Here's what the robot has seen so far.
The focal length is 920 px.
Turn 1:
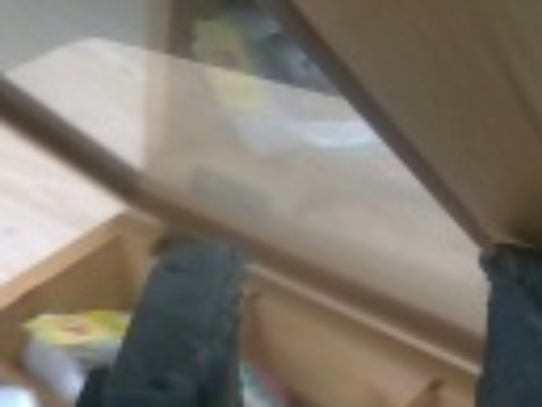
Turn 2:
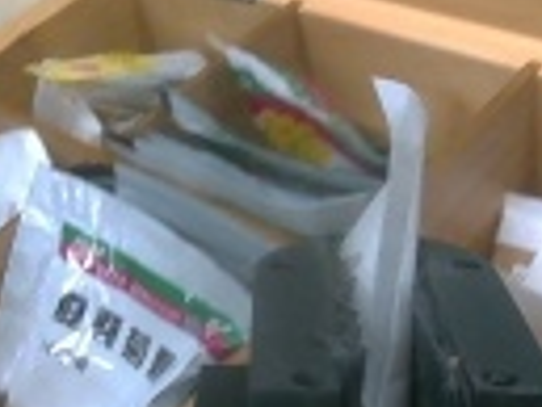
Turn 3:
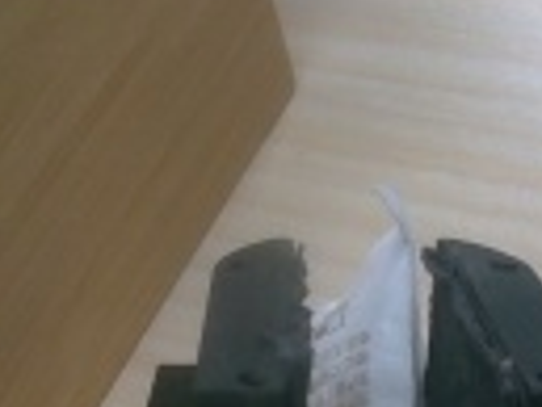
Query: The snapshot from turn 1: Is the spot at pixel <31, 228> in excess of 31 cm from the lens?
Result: yes
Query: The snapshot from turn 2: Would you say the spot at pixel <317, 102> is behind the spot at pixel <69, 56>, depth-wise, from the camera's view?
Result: no
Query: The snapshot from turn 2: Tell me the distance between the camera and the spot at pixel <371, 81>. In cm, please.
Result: 23.6 cm
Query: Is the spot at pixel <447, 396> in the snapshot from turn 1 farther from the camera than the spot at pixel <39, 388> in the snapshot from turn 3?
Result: yes
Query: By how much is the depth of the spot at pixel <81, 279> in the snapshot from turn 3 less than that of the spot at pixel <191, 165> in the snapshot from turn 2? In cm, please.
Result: 4.2 cm
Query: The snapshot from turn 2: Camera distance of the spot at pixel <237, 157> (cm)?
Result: 20.1 cm
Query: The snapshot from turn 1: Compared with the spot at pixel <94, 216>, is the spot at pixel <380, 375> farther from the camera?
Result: no
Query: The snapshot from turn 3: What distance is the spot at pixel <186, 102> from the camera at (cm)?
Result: 16.5 cm
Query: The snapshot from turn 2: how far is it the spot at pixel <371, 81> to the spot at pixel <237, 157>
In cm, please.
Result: 5.3 cm
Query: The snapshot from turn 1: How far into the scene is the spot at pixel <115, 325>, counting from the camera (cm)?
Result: 30.4 cm
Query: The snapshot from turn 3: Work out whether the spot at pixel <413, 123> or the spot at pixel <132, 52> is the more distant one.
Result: the spot at pixel <413, 123>
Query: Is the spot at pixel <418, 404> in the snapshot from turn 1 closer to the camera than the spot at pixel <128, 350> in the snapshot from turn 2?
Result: no
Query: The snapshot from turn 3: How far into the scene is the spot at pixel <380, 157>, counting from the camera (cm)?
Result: 18.6 cm
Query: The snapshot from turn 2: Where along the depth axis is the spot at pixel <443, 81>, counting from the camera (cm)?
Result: 21.9 cm
